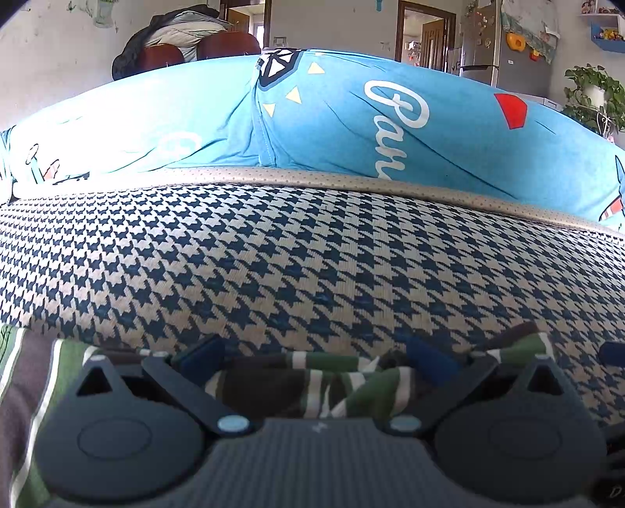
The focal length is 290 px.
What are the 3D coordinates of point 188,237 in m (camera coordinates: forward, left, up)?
(0.228, 0.110, 0.027)

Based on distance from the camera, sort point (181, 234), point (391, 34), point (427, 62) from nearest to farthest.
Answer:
1. point (181, 234)
2. point (391, 34)
3. point (427, 62)

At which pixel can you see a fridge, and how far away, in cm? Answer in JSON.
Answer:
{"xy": [492, 47], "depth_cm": 133.8}

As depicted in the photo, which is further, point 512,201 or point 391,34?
point 391,34

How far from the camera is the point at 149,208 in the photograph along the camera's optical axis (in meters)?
0.27

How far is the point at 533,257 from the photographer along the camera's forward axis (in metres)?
0.23

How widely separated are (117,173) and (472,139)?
511mm

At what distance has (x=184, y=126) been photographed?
33.1 centimetres

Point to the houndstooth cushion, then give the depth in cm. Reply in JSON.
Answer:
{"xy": [313, 254], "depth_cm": 21.6}

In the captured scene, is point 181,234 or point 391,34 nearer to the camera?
point 181,234

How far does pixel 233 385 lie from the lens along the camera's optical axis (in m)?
0.11

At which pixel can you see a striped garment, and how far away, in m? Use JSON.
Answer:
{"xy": [313, 385], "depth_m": 0.114}

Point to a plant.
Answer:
(594, 94)

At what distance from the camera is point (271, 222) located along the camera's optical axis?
0.25 m

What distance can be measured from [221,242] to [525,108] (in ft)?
1.42

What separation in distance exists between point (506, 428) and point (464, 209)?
0.30m

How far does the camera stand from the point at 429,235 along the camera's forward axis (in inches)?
9.58

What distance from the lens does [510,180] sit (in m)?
0.32

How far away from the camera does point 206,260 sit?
0.20 meters

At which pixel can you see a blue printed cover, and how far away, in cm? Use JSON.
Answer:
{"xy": [352, 117], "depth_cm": 31.8}

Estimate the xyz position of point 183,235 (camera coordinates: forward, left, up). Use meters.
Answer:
(0.230, 0.116, 0.029)

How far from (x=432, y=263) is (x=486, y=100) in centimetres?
27.4
